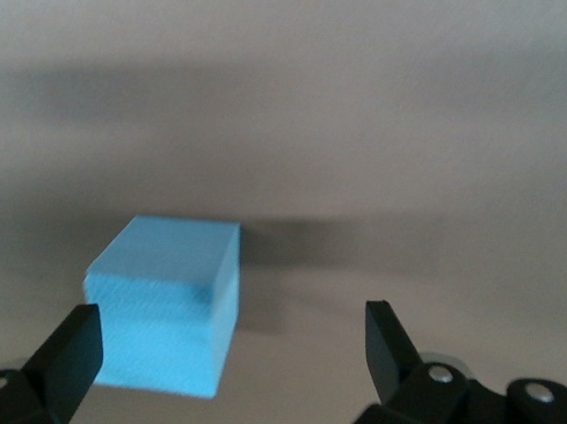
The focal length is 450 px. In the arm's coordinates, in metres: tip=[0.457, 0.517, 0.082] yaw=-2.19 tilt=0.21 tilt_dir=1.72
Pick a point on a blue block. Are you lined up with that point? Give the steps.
Blue block: pixel (161, 284)
Going straight down, the gripper lands at: (264, 219)
Error right in the picture ≈ -0.036 m
Error up in the picture ≈ -0.005 m
Picture right, in the arm's axes = (cos(yaw), sin(yaw)) = (cos(-2.19), sin(-2.19)) = (-0.580, -0.814)
Picture up, in the arm's axes = (-sin(yaw), cos(yaw)) = (0.814, -0.580)
Move = error right × picture right + error up × picture up = -0.036 × (-0.580, -0.814) + (-0.005) × (0.814, -0.580) = (0.017, 0.032) m
Goal = tip + move = (0.457, 0.517) + (0.017, 0.032) = (0.474, 0.549) m
Length of the move = √(0.017² + 0.032²) = 0.036 m
Lined up (within 0.02 m)? 0.036 ≥ 0.02, so no
